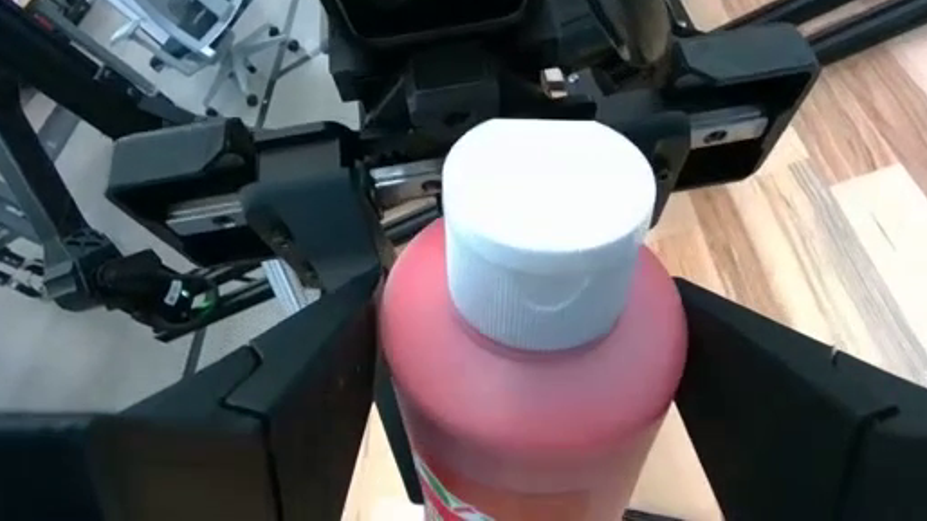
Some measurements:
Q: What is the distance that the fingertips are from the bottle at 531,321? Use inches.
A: Approx. 1.3 in
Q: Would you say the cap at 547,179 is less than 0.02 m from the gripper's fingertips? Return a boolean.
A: False
